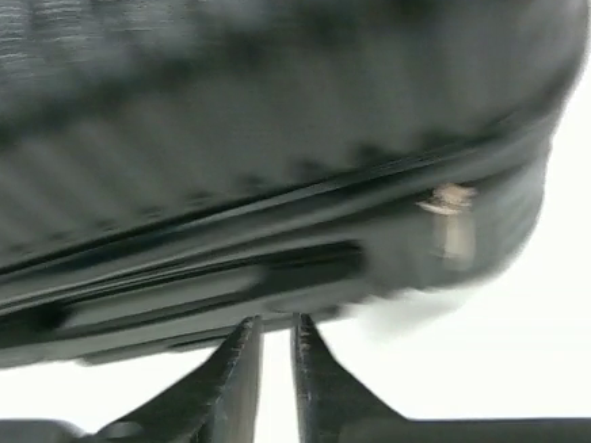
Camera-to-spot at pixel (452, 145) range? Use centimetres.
16.7
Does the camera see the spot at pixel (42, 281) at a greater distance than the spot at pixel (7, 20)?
Yep.
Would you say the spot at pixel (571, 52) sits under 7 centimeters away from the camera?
Nope.
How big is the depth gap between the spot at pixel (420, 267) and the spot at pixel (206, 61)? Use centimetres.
9.2
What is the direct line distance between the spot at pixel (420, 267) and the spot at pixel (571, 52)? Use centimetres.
10.1
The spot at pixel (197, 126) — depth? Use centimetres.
15.1
